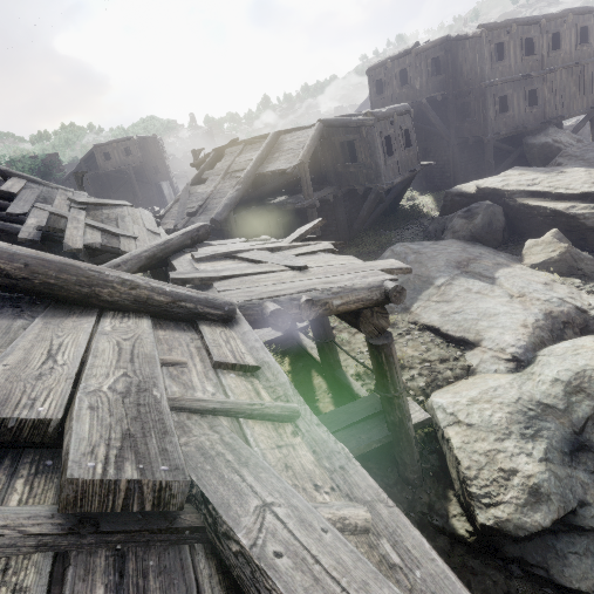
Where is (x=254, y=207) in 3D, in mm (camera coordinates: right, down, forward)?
(-1953, -4075, 16639)

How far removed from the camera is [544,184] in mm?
13910

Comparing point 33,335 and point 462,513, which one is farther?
point 462,513

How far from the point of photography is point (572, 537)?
5.95 metres

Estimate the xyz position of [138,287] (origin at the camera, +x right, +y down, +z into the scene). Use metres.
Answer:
(-1.61, -0.10, 3.70)

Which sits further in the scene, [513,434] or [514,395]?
[514,395]

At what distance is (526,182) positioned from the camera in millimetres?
14449

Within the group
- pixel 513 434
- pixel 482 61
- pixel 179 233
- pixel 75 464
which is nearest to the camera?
pixel 75 464

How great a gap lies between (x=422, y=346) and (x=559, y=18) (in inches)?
956

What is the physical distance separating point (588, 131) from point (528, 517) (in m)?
46.9

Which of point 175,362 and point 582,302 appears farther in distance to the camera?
point 582,302

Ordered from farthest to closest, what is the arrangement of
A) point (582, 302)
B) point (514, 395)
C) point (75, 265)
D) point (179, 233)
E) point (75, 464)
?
point (582, 302)
point (179, 233)
point (514, 395)
point (75, 265)
point (75, 464)

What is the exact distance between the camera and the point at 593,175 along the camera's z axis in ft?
44.9

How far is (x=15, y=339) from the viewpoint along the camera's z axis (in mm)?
2586

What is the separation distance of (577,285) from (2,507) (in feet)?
41.6

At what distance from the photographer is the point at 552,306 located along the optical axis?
9262 millimetres

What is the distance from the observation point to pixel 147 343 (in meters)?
2.81

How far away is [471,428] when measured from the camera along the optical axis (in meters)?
6.62

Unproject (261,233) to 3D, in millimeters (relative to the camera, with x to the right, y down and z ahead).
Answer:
(-1661, -2950, 16989)

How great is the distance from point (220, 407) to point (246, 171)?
14.9m

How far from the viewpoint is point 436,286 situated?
1108cm

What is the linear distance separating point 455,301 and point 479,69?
1722 cm

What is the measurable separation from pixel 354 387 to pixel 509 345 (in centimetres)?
331
